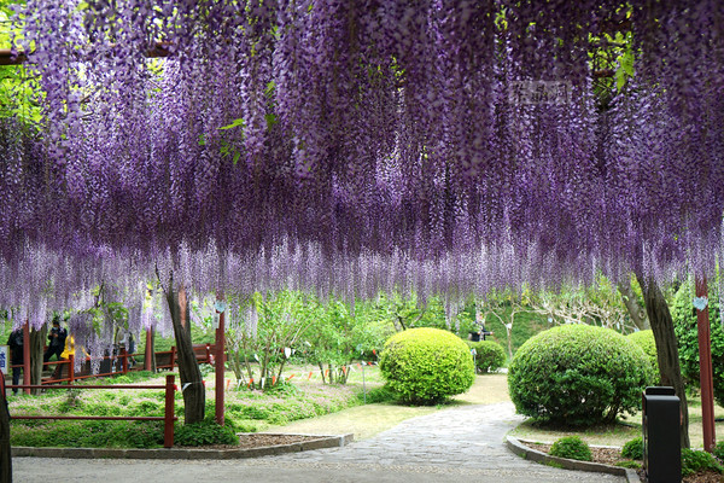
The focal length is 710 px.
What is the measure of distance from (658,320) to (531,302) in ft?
46.4

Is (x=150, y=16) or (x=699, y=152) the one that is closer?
(x=150, y=16)

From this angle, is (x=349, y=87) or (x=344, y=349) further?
(x=344, y=349)

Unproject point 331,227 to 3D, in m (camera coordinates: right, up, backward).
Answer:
(-0.29, 0.13, -6.60)

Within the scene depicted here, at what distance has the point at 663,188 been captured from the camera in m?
4.60

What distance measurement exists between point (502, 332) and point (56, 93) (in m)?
25.4

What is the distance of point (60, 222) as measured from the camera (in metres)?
6.91

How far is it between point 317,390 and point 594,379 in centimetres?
639

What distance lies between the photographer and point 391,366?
13.6m

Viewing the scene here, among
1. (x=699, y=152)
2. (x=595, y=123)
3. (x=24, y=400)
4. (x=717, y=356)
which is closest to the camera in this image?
(x=699, y=152)

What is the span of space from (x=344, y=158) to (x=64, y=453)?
6107mm

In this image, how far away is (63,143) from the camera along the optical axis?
4.33m

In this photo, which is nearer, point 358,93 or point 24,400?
point 358,93

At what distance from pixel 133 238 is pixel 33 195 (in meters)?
1.09

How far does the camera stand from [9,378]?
55.3ft

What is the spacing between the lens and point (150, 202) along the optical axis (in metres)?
5.91

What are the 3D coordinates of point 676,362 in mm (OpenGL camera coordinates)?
(3194, -1232, -7223)

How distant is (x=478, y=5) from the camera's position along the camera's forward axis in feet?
6.66

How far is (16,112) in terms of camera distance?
5609 millimetres

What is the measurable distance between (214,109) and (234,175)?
6.66ft

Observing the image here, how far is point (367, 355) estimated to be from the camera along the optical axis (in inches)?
830

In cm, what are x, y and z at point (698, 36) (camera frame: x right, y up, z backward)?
(93, 57, -197)

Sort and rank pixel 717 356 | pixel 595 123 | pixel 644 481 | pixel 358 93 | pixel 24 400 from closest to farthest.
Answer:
pixel 358 93 < pixel 595 123 < pixel 644 481 < pixel 717 356 < pixel 24 400
